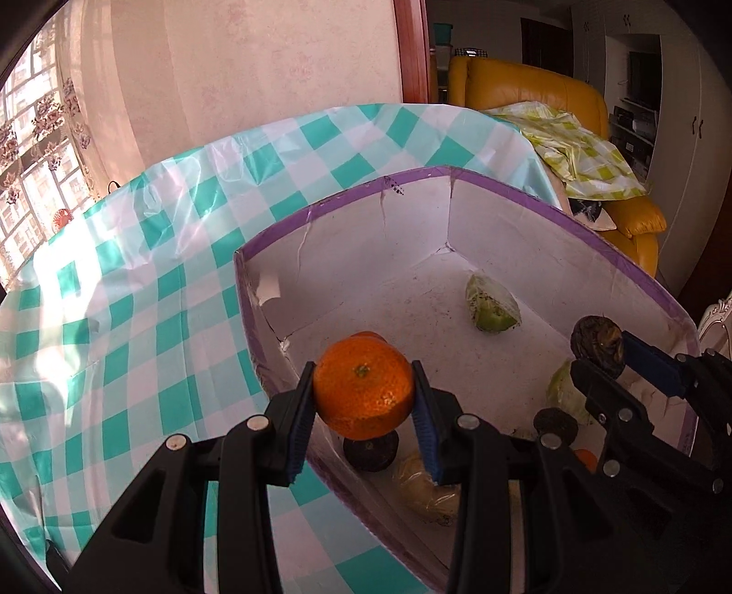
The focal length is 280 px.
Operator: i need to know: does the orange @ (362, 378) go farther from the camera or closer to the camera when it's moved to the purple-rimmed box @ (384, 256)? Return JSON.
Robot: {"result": "farther"}
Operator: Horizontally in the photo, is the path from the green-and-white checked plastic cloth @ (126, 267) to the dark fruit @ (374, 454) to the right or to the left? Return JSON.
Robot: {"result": "right"}
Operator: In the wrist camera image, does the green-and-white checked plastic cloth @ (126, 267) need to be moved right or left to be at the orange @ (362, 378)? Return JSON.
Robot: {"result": "right"}
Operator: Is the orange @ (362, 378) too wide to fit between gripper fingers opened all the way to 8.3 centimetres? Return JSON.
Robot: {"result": false}
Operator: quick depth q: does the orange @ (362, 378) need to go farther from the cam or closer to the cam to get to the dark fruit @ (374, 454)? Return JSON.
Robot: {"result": "farther"}
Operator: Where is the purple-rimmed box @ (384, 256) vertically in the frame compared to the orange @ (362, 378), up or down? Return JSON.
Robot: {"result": "up"}
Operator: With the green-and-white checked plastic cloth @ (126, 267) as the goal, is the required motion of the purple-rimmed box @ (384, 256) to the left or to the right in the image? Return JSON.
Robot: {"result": "left"}
